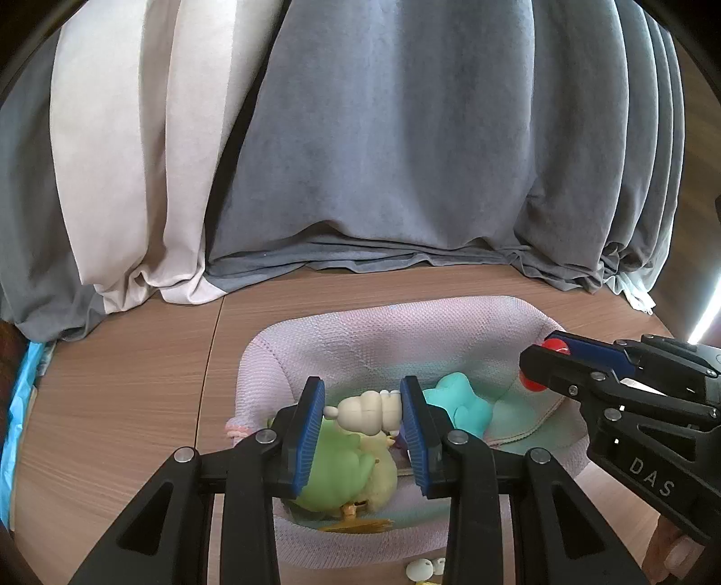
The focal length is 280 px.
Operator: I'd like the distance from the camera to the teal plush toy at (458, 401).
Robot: Somewhere near 188 millimetres.
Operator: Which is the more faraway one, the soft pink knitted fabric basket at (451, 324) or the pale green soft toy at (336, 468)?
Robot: The soft pink knitted fabric basket is more distant.
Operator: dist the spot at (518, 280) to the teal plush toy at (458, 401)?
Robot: Around 354 millimetres.
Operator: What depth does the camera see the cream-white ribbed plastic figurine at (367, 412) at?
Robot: The depth is 110 millimetres.
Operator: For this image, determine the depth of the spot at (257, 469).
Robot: Somewhere near 62 millimetres.
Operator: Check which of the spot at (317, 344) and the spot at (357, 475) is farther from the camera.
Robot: The spot at (317, 344).
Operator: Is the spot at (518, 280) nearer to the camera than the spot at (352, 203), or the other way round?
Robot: The spot at (352, 203) is in front.
